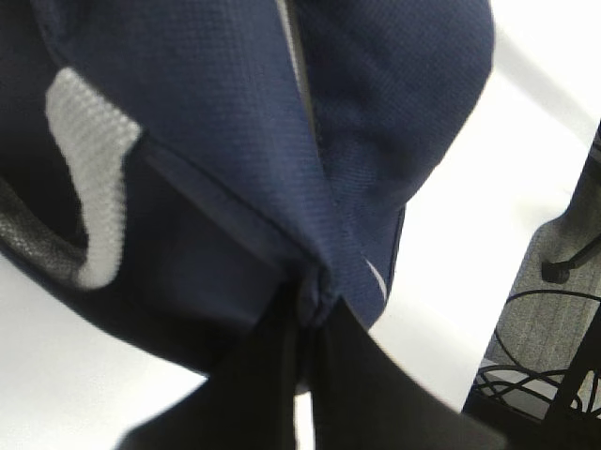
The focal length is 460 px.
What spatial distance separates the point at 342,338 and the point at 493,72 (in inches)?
16.93

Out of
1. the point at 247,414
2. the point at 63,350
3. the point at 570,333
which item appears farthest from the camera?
the point at 570,333

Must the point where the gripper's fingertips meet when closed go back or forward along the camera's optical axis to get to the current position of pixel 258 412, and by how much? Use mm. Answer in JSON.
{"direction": "back", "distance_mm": 58}

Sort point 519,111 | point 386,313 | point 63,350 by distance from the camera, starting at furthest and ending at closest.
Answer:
point 519,111, point 386,313, point 63,350

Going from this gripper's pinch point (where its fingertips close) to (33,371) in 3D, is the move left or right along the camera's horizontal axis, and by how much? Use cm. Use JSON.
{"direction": "left", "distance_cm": 14.8}

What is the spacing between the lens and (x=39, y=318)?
26.2 centimetres

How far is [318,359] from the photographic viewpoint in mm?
95

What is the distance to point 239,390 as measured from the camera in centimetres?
7.0

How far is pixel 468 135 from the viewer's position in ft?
1.383

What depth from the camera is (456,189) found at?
0.403 metres

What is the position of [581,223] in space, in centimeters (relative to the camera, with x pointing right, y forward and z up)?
(81.4, 134.9, -4.1)

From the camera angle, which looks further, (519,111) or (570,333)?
(570,333)

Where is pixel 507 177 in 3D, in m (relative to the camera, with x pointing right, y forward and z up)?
(0.191, 0.429, 0.029)

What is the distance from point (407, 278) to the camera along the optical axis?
36.3 cm

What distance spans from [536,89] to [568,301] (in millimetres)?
1052

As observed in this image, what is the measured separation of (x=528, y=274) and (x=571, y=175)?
86.9 centimetres

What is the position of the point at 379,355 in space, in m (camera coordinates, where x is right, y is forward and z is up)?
(0.014, 0.083, -0.026)

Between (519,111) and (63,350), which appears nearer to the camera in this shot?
(63,350)

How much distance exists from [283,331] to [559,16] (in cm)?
55.4

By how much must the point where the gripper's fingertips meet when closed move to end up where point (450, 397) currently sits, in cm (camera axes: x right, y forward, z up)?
(11.2, 23.4, -11.2)

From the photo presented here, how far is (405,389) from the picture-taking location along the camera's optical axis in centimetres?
7.2

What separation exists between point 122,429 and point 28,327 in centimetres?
7.8

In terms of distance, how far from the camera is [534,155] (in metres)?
0.449

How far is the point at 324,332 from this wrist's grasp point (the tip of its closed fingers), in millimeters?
29

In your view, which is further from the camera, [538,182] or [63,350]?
[538,182]

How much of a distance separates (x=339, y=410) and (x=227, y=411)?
0.053ft

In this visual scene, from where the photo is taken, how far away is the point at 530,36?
478 mm
